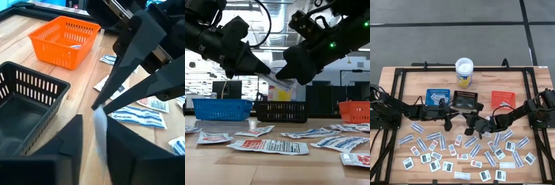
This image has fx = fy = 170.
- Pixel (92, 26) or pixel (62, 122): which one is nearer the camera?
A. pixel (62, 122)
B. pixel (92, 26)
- A. pixel (62, 122)
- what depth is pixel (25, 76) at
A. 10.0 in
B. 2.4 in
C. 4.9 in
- A. 10.0 in
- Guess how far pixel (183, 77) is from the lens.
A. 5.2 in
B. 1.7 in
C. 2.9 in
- A. 5.2 in
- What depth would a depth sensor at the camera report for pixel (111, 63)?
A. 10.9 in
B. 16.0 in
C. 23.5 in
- B. 16.0 in
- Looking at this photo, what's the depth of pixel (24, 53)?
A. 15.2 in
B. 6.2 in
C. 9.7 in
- A. 15.2 in
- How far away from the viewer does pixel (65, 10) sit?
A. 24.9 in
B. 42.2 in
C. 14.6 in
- A. 24.9 in
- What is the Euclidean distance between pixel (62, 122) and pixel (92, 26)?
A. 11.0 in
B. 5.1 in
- A. 11.0 in
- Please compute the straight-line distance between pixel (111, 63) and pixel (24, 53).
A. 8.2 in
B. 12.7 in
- A. 8.2 in
